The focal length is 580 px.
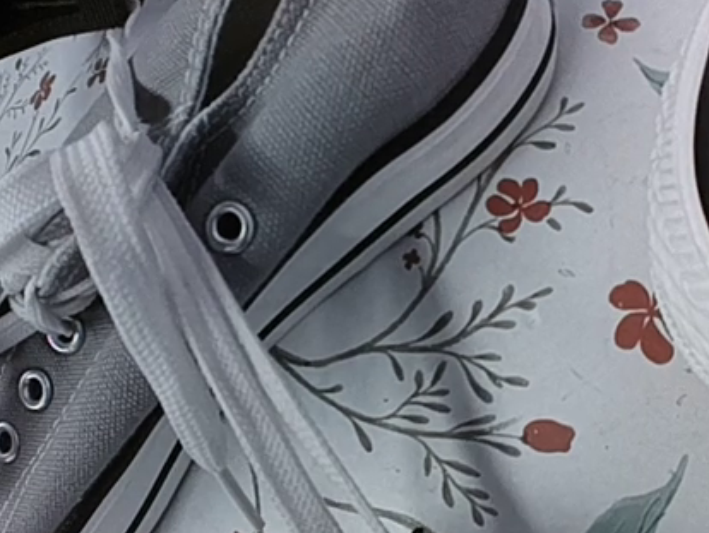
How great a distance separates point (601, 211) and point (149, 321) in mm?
84

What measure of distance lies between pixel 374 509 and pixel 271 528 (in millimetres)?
26

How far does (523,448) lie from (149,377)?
0.067 m

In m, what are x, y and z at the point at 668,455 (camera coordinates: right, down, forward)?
(0.055, 0.033, 0.089)

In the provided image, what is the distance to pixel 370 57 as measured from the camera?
8.8 centimetres

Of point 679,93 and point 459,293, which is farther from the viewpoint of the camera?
point 459,293

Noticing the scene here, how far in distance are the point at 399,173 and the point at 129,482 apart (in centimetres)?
8.8

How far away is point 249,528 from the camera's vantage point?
12.4 centimetres

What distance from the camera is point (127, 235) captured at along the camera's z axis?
0.081 meters

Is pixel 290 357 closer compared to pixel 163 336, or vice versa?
pixel 163 336

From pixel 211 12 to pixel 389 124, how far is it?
3.7 cm

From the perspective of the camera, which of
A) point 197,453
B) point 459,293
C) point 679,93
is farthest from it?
point 459,293

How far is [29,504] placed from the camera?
0.351 feet

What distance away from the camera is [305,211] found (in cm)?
10.0

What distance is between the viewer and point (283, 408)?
94mm

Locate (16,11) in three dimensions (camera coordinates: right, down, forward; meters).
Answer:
(-0.114, -0.084, 0.160)

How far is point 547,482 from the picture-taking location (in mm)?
98

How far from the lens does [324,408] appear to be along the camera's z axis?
12.3 cm

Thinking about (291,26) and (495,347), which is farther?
(495,347)

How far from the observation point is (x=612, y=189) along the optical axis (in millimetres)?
107

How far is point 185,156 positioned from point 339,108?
0.027m

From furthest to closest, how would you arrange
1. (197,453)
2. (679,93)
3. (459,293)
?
(459,293) > (197,453) > (679,93)

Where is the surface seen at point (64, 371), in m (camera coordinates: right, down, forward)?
(-0.057, 0.020, 0.104)
